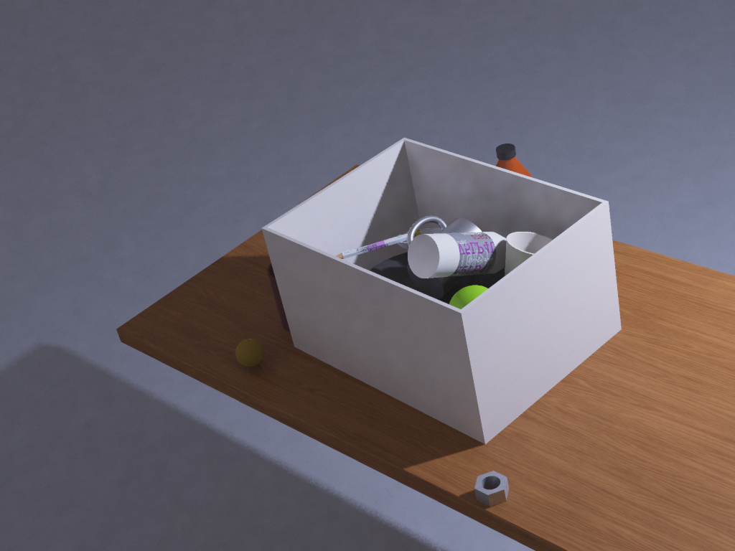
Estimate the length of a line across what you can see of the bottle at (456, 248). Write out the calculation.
Actual size ≈ 5.8 cm
Opposite edges: (456, 233), (458, 275)
Size in the image = √((458 − 456)² + (275 − 233)²) = 42 px
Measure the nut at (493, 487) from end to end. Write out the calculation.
Actual size ≈ 4.2 cm
Opposite edges: (475, 491), (507, 485)
Size in the image = √((507 − 475)² + (491 − 485)²) = 33 px
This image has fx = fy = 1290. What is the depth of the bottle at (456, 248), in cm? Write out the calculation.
Depth = focal length × actual size / size in the image = 1290 × 5.8 / 42 = 178.1 cm
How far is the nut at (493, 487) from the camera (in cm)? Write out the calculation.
Depth = focal length × actual size / size in the image = 1290 × 4.2 / 33 = 164.2 cm
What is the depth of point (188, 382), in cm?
306.4
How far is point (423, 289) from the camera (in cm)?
187.3
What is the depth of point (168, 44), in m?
4.885
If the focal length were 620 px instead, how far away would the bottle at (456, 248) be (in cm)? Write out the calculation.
Depth = focal length × actual size / size in the image = 620 × 5.8 / 42 = 85.6 cm
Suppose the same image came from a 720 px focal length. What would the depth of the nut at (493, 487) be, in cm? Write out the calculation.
Depth = focal length × actual size / size in the image = 720 × 4.2 / 33 = 91.6 cm
